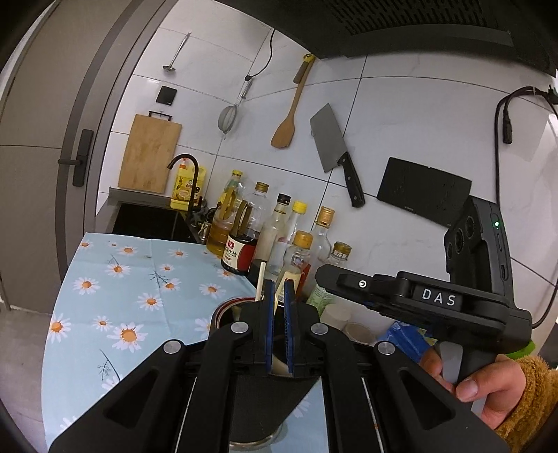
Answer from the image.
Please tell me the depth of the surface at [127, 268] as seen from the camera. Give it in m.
0.40 meters
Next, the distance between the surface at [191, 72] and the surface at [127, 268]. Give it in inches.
39 inches
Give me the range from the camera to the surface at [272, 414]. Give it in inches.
5 inches
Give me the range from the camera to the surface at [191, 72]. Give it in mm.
795 millimeters
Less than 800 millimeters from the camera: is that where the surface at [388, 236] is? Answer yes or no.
yes
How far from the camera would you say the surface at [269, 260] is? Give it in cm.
51 centimeters
